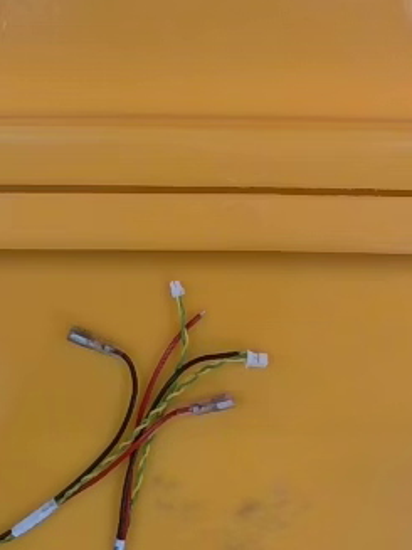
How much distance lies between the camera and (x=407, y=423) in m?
0.258

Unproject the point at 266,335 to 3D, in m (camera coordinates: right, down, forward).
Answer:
(0.023, 0.023, 0.250)

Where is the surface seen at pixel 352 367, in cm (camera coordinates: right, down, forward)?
(5.6, 3.6, 25.3)

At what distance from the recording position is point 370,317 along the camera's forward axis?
0.819ft

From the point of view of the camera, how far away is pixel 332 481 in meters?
0.262

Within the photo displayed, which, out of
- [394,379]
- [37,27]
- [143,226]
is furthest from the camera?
[394,379]

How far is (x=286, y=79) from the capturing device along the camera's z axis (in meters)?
0.233

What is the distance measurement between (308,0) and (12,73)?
0.335 ft

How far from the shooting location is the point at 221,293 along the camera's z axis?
0.808 ft

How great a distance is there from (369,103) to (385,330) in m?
0.082

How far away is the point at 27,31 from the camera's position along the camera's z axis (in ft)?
0.749

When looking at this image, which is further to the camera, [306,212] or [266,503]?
[266,503]

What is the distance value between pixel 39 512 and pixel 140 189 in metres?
0.151

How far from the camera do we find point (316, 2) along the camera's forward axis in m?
0.228

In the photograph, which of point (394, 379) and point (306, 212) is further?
point (394, 379)

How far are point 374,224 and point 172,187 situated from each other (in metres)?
0.054

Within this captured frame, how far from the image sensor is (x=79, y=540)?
26.5 centimetres

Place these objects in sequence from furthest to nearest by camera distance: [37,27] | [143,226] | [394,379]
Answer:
1. [394,379]
2. [37,27]
3. [143,226]

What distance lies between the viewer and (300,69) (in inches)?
9.15

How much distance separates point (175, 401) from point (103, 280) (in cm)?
5.4

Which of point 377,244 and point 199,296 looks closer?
point 377,244

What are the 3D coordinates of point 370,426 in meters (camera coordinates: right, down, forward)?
(0.065, 0.060, 0.258)
